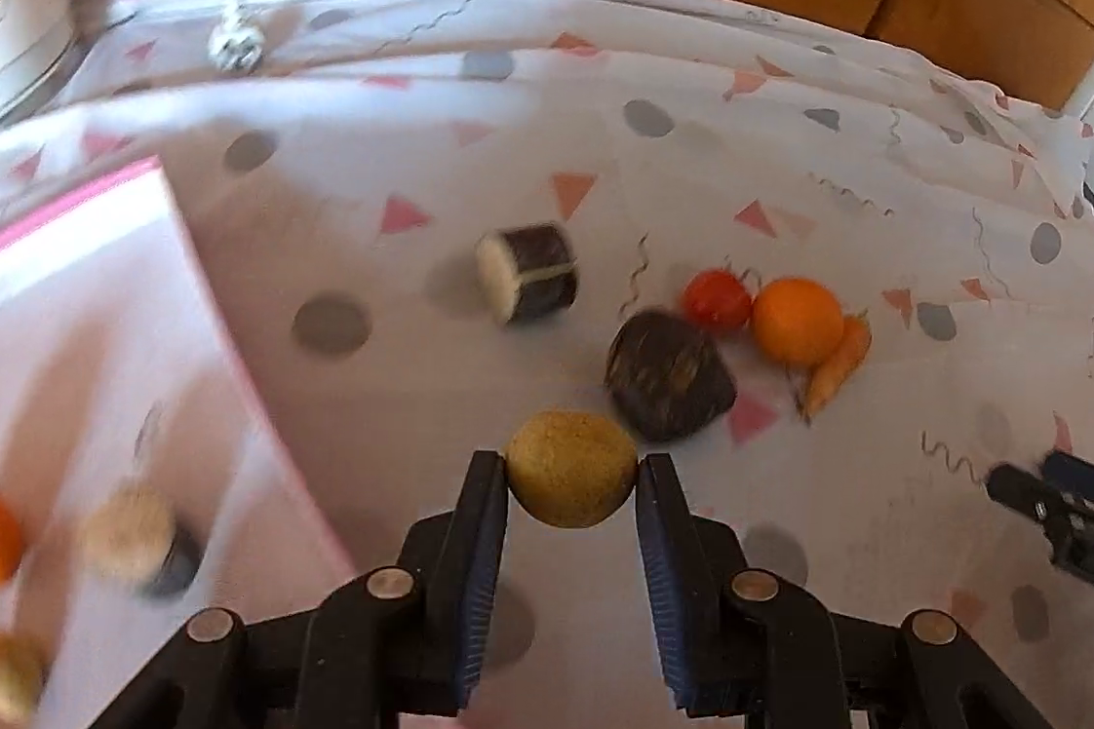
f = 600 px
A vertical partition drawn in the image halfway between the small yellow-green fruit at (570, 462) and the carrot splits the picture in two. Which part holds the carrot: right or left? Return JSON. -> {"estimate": "right"}
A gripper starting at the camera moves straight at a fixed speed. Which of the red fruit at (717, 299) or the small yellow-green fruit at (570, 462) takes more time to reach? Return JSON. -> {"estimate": "the red fruit"}
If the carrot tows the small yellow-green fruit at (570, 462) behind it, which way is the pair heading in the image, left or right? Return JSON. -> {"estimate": "right"}
